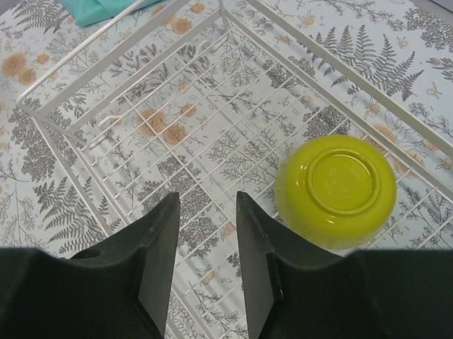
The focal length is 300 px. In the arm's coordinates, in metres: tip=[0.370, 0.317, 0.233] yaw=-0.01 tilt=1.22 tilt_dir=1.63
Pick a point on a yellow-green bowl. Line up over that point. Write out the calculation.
Yellow-green bowl: at (335, 191)
Where the gripper would land: (242, 237)
Gap right in the image ≈ 0.088 m
Gap up in the image ≈ 0.028 m
Image right, in the arm's axes = (cos(yaw), sin(yaw)) = (cos(-0.01), sin(-0.01)) = (1.000, -0.010)
Image up, in the arm's axes = (-sin(yaw), cos(yaw)) = (0.010, 1.000)
Move = gap right * image right + gap up * image up = 0.088 * (1.000, -0.010) + 0.028 * (0.010, 1.000) = (0.088, 0.027) m
Target = tip + move = (0.370, 0.317) + (0.088, 0.027) = (0.458, 0.344) m
Distance to move = sqrt(0.088^2 + 0.027^2) = 0.092 m
Already lined up (within 0.02 m)? 0.092 >= 0.02, so no
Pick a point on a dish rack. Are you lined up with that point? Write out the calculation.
Dish rack: at (210, 108)
Where the gripper would land: (242, 237)
Gap right in the image ≈ -0.037 m
Gap up in the image ≈ 0.169 m
Image right, in the arm's axes = (cos(yaw), sin(yaw)) = (cos(-0.01), sin(-0.01)) = (1.000, -0.010)
Image up, in the arm's axes = (-sin(yaw), cos(yaw)) = (0.010, 1.000)
Move = gap right * image right + gap up * image up = -0.037 * (1.000, -0.010) + 0.169 * (0.010, 1.000) = (-0.035, 0.169) m
Target = tip + move = (0.370, 0.317) + (-0.035, 0.169) = (0.335, 0.486) m
Distance to move = sqrt((-0.035)^2 + 0.169^2) = 0.173 m
Lined up (within 0.02 m)? 0.173 >= 0.02, so no
